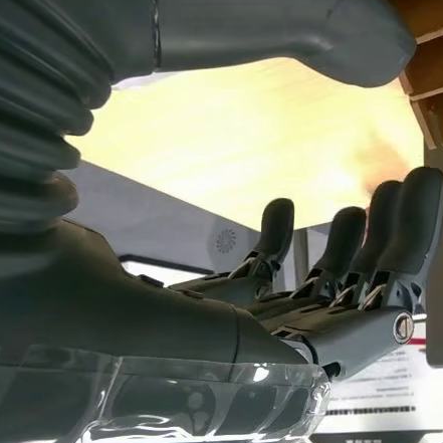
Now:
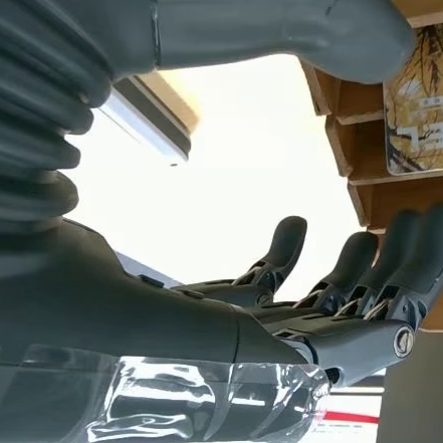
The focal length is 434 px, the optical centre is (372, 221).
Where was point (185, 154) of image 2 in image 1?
hidden
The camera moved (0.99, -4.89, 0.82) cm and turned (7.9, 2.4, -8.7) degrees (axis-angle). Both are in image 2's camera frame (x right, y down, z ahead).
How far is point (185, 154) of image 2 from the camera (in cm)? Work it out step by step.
Match in image 1: hidden, so can't triangulate
Depth ≈ 29.5 cm
